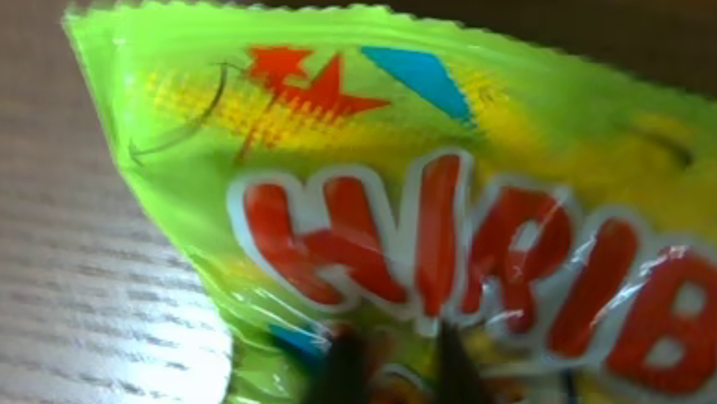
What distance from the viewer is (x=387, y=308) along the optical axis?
93mm

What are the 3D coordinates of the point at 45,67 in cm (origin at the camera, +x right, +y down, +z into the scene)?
(-5.6, -2.4, 10.8)

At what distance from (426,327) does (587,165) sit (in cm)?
3.7

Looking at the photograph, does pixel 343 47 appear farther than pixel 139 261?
No

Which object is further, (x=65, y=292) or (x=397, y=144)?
(x=65, y=292)

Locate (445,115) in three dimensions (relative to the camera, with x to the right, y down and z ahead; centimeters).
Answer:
(1.4, -1.4, 9.2)

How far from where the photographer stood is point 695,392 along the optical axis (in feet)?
0.312

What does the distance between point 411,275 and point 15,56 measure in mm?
81

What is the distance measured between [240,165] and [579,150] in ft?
0.178

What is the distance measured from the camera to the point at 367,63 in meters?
0.091

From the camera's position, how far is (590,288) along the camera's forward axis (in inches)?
3.71

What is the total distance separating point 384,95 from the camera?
0.092m

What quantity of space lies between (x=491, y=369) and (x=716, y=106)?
5.8 centimetres

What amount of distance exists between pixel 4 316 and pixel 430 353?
0.266ft

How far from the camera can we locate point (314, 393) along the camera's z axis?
0.077m

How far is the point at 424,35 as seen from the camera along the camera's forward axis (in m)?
0.091

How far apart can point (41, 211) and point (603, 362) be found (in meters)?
0.101

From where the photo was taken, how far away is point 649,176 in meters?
0.096

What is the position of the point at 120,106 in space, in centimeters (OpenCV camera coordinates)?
(-3.8, -1.6, 9.8)

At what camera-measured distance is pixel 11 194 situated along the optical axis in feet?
0.367
